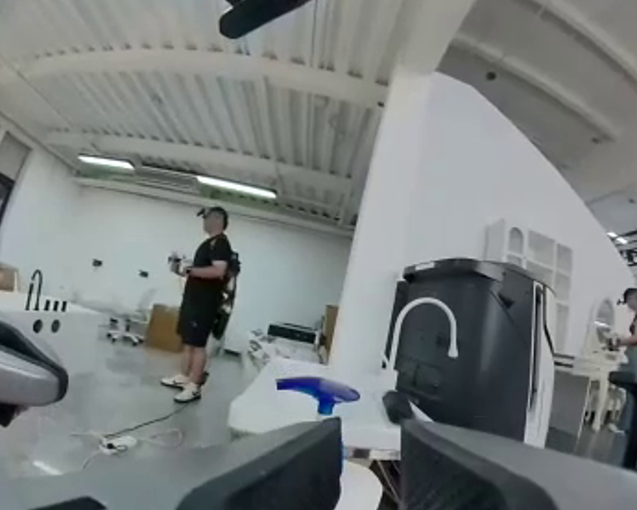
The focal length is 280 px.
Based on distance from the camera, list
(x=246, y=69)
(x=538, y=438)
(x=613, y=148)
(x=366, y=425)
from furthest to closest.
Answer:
(x=613, y=148), (x=246, y=69), (x=538, y=438), (x=366, y=425)

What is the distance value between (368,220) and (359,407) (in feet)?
3.29

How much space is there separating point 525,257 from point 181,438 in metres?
3.26

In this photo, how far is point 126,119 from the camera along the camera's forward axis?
3788mm

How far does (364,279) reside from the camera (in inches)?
56.94

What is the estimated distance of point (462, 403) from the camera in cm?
86.7

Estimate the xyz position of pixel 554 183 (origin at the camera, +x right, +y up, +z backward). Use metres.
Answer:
(2.634, 0.887, -2.467)

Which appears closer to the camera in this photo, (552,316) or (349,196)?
(552,316)

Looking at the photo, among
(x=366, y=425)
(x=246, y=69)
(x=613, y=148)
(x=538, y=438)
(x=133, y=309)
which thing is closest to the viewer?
(x=366, y=425)

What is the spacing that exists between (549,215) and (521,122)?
250.9 cm

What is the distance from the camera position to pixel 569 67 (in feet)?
8.23

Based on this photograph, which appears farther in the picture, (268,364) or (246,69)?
(246,69)

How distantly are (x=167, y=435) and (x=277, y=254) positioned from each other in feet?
12.74

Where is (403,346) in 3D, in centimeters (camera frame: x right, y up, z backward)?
(40.6, -44.4, -126.0)

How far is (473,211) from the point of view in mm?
2214

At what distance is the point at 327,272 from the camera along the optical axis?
5.34 meters

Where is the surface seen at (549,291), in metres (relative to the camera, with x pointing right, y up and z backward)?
(1.057, -0.149, -1.013)

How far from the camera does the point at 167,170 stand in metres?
4.96

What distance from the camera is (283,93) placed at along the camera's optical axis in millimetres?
2770

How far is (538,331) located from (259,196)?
5.05m

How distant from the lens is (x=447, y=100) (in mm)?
2396

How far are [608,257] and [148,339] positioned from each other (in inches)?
280.41

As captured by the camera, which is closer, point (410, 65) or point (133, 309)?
point (410, 65)
